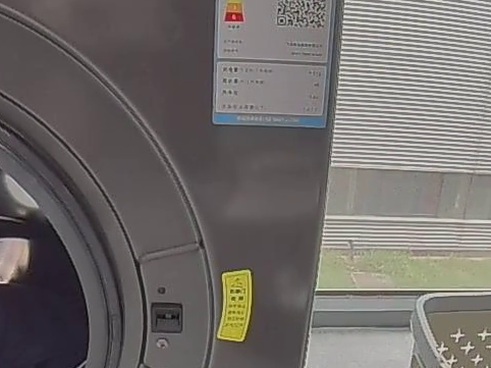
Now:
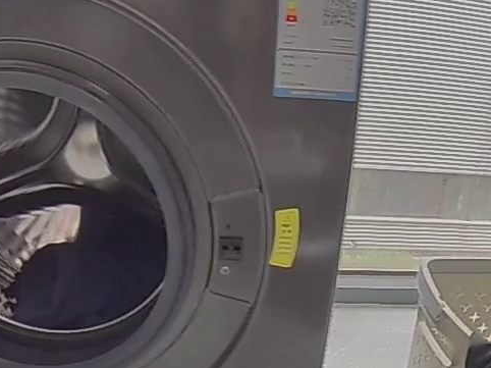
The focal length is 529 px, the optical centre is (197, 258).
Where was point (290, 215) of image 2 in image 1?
[240, 278]
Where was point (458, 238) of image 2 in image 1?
[456, 239]
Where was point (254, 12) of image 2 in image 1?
[182, 11]
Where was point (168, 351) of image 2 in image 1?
out of view
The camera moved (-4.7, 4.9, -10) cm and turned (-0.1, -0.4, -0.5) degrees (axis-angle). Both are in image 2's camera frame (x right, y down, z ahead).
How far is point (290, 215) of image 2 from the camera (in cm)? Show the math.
Same point in image 1: (240, 278)
Lens distortion: small
With the camera's turn undone = (240, 278) rotated by (0.1, 0.4, 0.5) degrees = (244, 277)
Disparity in y = 277 - 215 = 62 px
Pixels from centre = 277 - 258 = 19 px
Depth = (focal length * move down - pixels from centre * move ahead) / disparity = (529 * 4.9 - 19 * (-10)) / 62 = (2592.1 - (-190)) / 62 = 2782.1 / 62 = 44.9 cm
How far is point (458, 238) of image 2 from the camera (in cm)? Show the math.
Same point in image 1: (456, 239)
Lens distortion: too large to triangulate
Depth ≈ 131.8 cm
